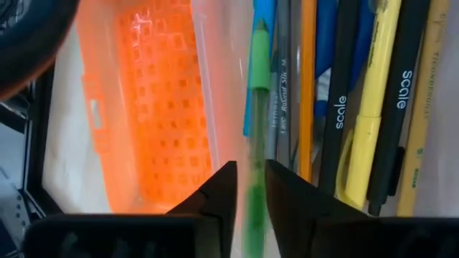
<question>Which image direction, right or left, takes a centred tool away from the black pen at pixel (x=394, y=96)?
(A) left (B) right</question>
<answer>A</answer>
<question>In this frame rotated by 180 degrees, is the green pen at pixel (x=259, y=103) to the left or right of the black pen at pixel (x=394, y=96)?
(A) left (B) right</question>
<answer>B</answer>
